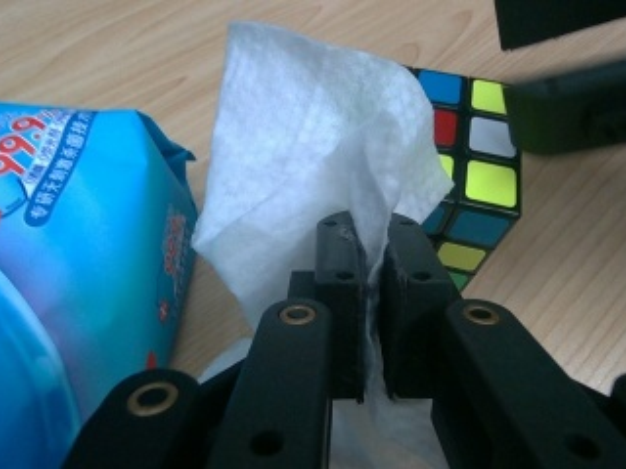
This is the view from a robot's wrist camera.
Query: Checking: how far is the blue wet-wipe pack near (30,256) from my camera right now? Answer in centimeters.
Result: Around 10.0 centimeters.
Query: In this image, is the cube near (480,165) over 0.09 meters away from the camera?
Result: Yes.
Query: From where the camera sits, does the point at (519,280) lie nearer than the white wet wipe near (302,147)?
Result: No.
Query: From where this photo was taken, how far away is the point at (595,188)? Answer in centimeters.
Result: Around 19.0 centimeters.
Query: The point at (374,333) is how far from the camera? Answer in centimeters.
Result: Around 8.5 centimeters.
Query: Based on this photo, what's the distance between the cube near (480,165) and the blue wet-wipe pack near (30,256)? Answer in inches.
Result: Around 4.8 inches.
